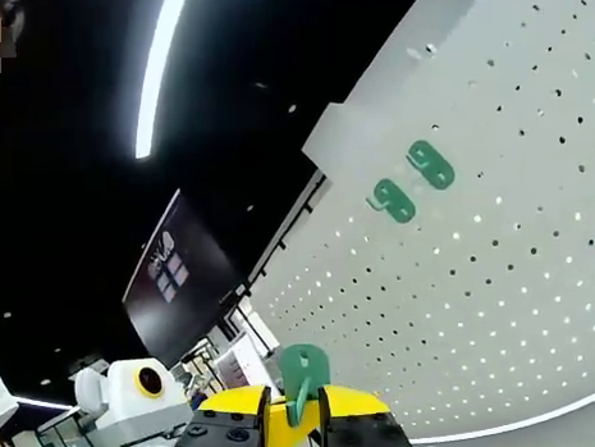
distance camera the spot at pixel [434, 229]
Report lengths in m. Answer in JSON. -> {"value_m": 0.220}
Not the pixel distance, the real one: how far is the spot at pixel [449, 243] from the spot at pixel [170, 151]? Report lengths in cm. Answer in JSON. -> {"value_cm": 260.5}
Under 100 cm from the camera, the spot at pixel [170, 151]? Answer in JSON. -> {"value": false}
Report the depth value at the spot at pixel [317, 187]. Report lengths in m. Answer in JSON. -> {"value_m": 3.874}
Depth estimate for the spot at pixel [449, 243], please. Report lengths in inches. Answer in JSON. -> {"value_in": 8.4}
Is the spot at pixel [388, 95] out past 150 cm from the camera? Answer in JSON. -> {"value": true}
